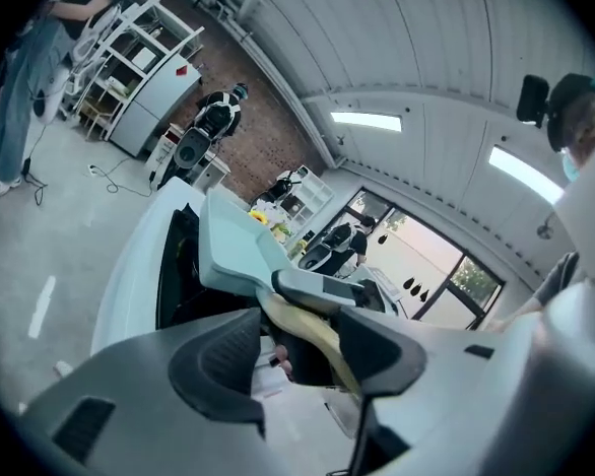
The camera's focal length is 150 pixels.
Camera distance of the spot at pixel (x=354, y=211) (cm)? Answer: 352.7 centimeters or so.
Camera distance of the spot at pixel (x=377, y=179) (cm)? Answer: 311.5 centimeters or so.
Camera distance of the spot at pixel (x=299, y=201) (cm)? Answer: 357.3 centimeters or so.
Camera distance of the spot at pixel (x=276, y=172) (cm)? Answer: 349.6 centimeters or so.
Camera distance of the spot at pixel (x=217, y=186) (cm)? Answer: 291.1 centimeters or so.
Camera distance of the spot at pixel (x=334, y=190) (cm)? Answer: 379.1 centimeters or so.
